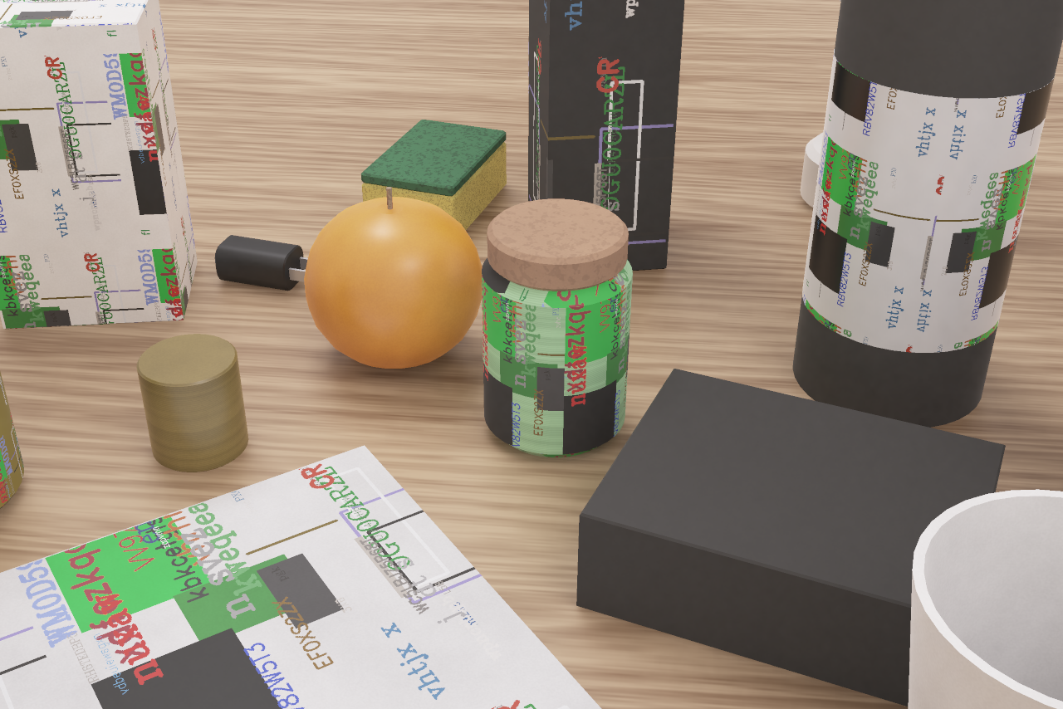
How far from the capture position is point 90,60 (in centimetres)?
58.3

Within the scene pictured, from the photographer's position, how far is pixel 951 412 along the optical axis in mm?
582

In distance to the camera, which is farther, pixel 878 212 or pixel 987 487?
pixel 878 212

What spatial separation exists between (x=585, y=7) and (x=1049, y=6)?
0.720ft

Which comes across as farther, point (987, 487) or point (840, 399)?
point (840, 399)

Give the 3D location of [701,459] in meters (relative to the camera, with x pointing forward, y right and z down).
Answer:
(0.486, 0.064, 0.039)

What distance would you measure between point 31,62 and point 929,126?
1.272 ft

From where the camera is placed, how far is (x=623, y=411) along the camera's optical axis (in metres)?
0.567

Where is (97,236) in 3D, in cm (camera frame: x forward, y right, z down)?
(62.8, -21.0, -5.7)

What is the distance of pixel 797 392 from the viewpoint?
60.5cm

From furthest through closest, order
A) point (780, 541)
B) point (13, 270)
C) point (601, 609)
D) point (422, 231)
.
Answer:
point (13, 270), point (422, 231), point (601, 609), point (780, 541)

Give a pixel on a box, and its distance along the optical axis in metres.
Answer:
[775, 527], 0.453 metres

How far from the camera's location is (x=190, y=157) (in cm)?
83.2

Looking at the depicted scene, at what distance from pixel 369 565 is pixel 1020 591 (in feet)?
0.778

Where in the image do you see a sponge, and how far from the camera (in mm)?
[442,168], 732 mm

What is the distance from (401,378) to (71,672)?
0.700ft

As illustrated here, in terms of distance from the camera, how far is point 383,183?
72.3cm

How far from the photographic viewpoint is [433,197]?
71.7cm

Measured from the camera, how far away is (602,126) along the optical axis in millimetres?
657
